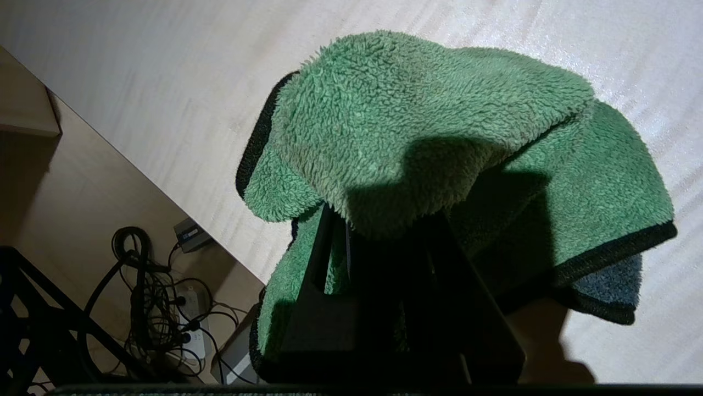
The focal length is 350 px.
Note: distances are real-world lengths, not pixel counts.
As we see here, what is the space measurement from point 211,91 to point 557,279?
0.766ft

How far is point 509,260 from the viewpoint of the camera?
0.144m

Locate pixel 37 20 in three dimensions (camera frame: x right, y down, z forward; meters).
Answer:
(-0.274, -0.156, 0.307)

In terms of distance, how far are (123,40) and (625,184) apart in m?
0.335

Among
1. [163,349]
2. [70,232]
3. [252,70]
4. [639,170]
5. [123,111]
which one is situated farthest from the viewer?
[70,232]

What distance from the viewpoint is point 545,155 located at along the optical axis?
0.408ft

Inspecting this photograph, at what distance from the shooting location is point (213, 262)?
129.1cm

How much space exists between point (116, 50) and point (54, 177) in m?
1.692

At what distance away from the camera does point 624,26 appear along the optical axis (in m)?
0.166

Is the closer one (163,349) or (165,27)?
(165,27)

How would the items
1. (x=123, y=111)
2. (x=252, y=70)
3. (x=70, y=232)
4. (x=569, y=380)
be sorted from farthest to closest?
(x=70, y=232)
(x=123, y=111)
(x=252, y=70)
(x=569, y=380)

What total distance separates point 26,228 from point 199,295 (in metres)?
1.061

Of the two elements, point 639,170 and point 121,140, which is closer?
point 639,170

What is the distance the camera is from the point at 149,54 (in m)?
0.264

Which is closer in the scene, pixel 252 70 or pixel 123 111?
pixel 252 70

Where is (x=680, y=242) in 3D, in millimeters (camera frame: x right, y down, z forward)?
(150, 20, 159)

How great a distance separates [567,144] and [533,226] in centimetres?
3.6

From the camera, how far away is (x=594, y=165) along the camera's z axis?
0.135 meters

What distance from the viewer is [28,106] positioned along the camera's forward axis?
1366 mm

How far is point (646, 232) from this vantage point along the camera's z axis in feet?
0.430

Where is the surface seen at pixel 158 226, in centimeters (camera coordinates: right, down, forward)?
(-74.8, 10.4, 136.3)

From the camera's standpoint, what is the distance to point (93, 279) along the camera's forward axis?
60.10 inches

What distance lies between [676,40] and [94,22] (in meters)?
0.384
